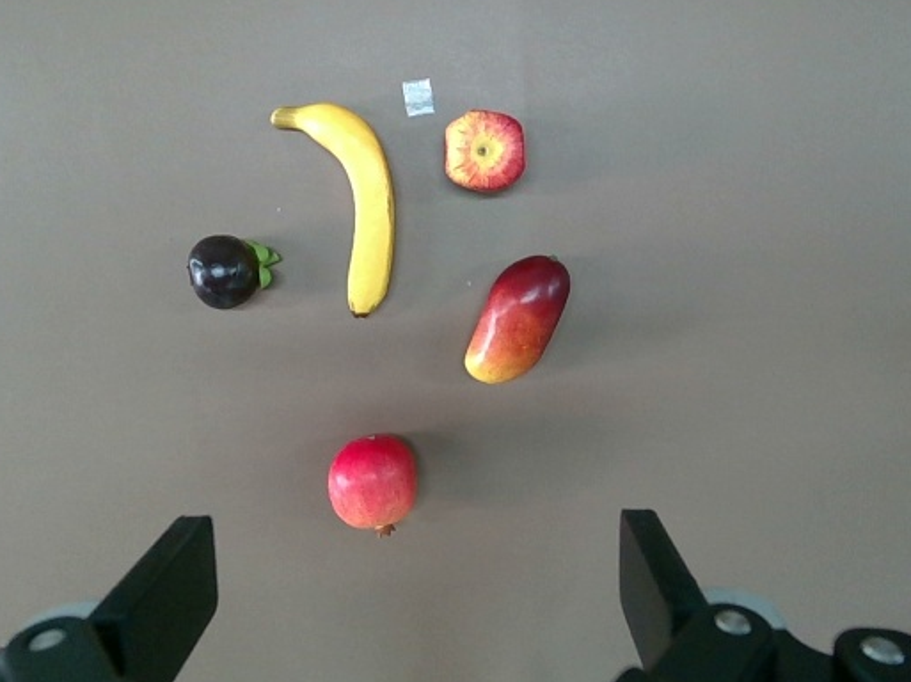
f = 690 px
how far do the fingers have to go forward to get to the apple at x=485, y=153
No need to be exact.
16 in from the fingertips.

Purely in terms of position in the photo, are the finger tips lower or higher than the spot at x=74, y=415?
In the photo, the finger tips appear lower than the spot at x=74, y=415.

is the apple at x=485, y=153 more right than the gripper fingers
yes

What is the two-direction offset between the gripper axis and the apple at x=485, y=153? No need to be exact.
You'd move 1 in to the right and 5 in up.

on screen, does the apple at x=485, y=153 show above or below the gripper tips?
In the frame, the apple at x=485, y=153 is above the gripper tips.

